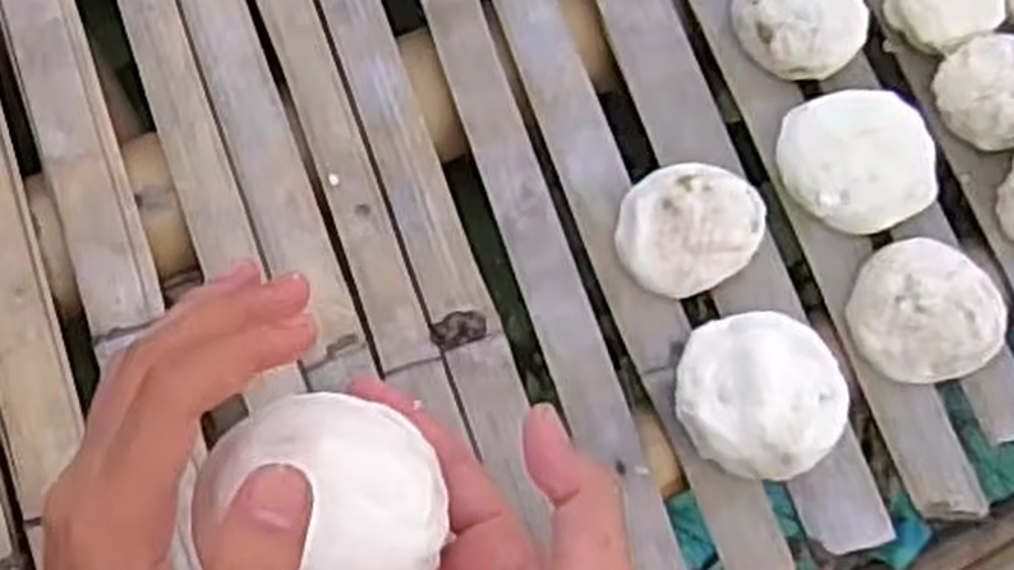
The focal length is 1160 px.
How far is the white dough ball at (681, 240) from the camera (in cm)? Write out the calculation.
Opposite edges: (614, 232), (766, 231)
True size: about 9.1 cm
Apparent size = sqrt((766 - 614)^2 + (232 - 231)^2) = 152 px
Distance from the camera = focal length * true size / apparent size = 1160 * 9.1 / 152 = 69.4 cm
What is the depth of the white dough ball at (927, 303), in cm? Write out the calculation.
Opposite edges: (844, 311), (1008, 311)
True size: about 9.6 cm
Apparent size = 1008 - 844 = 164 px
Distance from the camera = focal length * true size / apparent size = 1160 * 9.6 / 164 = 67.9 cm
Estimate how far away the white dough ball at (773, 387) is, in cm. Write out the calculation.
Opposite edges: (674, 397), (850, 397)
True size: about 10.0 cm
Apparent size = 850 - 674 = 176 px
Distance from the camera = focal length * true size / apparent size = 1160 * 10.0 / 176 = 65.9 cm
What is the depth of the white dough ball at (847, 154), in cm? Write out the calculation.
Opposite edges: (775, 160), (937, 160)
True size: about 9.9 cm
Apparent size = 937 - 775 = 162 px
Distance from the camera = focal length * true size / apparent size = 1160 * 9.9 / 162 = 70.9 cm
